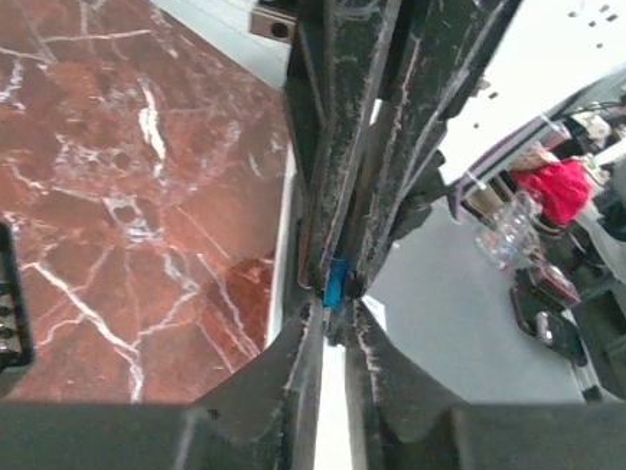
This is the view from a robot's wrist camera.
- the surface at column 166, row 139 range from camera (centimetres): 49.2
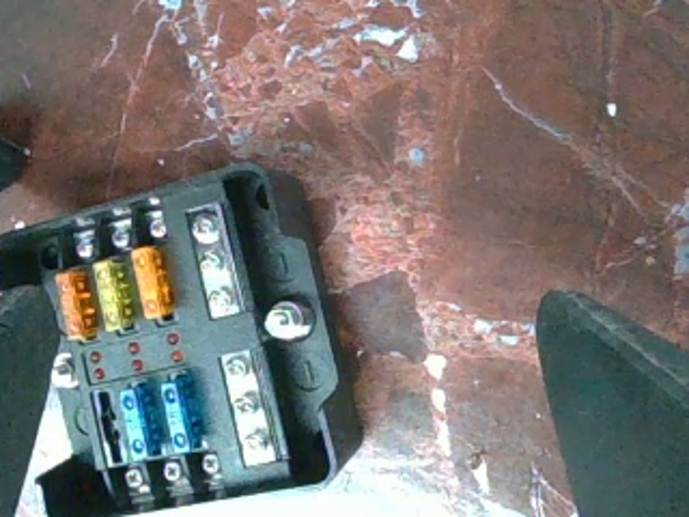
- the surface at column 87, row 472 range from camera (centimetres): 24.9
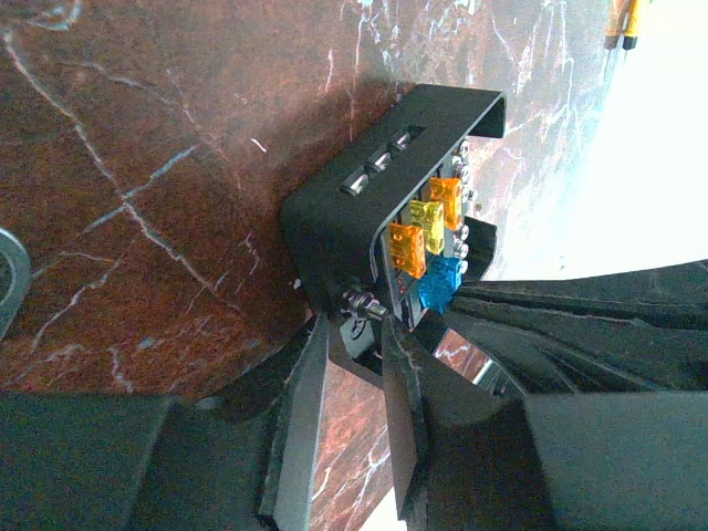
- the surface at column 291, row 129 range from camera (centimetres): 11.7
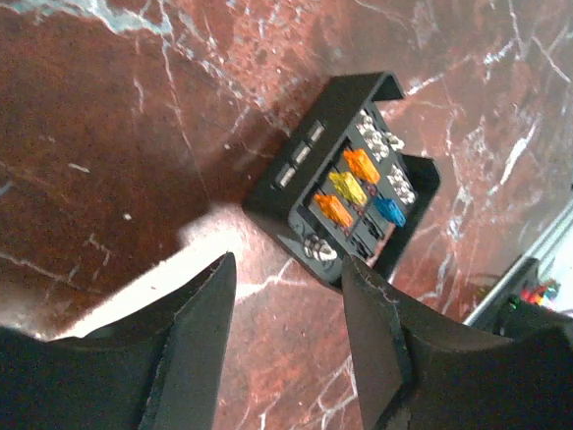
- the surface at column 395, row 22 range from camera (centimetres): 21.3
